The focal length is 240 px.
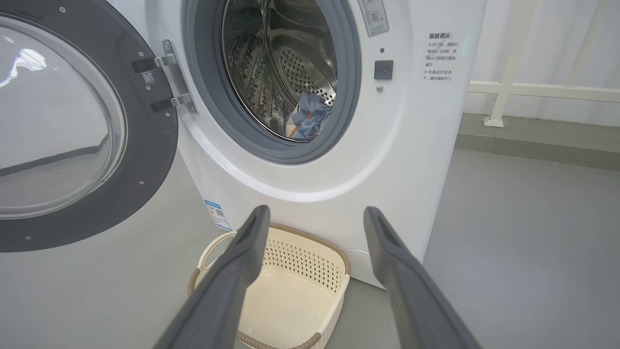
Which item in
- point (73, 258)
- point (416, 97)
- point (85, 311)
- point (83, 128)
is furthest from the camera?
point (73, 258)

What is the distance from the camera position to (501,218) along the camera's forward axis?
648 mm

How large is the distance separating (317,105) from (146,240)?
2.241 feet

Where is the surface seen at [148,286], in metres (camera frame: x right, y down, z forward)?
(-0.408, 0.283, 0.596)

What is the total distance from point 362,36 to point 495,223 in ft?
2.113

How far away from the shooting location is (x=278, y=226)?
533 mm

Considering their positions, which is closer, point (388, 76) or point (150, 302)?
point (388, 76)

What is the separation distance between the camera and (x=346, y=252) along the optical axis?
0.483 m

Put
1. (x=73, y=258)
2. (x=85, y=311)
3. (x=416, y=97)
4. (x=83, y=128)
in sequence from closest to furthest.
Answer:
(x=416, y=97) → (x=83, y=128) → (x=85, y=311) → (x=73, y=258)

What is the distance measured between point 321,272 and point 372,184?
259mm

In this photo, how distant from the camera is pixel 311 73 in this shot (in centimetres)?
64.5

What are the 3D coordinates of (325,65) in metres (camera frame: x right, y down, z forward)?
(0.045, -0.287, 0.619)

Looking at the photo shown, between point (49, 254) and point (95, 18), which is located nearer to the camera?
point (95, 18)

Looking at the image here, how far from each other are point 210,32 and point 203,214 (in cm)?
58.3

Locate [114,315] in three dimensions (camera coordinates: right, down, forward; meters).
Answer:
(-0.454, 0.327, 0.538)

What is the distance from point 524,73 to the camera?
785 millimetres

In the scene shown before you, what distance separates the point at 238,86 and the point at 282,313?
49.7 cm

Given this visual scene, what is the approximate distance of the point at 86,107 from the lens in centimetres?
35.6

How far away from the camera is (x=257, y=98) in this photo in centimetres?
64.1

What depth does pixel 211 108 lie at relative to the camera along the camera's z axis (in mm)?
462

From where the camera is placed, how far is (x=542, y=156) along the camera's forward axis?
85.6 centimetres

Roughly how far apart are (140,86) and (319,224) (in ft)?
1.346

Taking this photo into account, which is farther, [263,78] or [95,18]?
[263,78]
